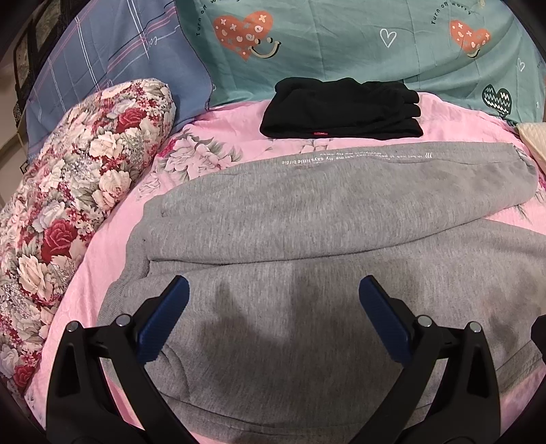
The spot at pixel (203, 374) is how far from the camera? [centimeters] 11.5
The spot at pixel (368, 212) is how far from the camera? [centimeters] 16.2
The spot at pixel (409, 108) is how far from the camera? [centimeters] 26.0
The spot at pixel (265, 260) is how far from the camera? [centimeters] 16.2
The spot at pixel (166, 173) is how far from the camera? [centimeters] 33.5
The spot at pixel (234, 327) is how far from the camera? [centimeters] 13.8
